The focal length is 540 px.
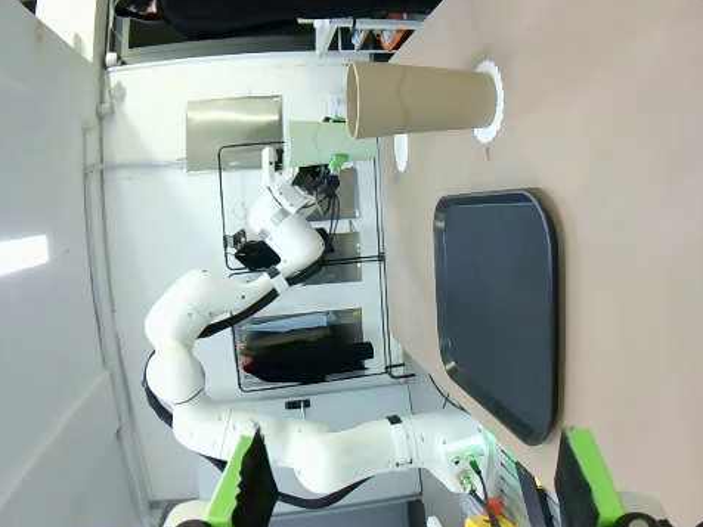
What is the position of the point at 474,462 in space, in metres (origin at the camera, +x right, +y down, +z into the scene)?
(0.240, 0.395, 0.991)

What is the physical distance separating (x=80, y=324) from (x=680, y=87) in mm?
3902

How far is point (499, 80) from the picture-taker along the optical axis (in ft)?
1.79

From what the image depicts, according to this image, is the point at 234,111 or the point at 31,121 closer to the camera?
the point at 31,121

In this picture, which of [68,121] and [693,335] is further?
[68,121]

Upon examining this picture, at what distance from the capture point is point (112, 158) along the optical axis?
4.08 m

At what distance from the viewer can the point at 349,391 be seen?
14.076 ft

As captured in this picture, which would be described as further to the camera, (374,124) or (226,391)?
(226,391)

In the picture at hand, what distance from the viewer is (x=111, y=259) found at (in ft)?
13.46

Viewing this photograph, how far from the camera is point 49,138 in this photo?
3106 mm

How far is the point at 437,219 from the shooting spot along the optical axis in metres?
0.77

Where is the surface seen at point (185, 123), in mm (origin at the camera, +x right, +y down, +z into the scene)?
(-1368, -1145, 4154)

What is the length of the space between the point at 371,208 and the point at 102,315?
232.8 cm

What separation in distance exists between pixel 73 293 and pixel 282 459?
3.03m

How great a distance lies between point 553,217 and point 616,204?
0.10 meters

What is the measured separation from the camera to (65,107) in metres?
3.36

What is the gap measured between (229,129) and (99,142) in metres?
1.11

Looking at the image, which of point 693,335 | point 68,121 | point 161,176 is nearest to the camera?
point 693,335

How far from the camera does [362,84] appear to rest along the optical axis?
532 mm

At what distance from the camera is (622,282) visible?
367mm

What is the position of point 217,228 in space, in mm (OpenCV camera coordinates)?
(-1074, -288, 4212)

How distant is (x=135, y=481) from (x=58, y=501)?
58.40 inches

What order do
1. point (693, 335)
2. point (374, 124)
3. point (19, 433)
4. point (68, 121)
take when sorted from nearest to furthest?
point (693, 335), point (374, 124), point (19, 433), point (68, 121)
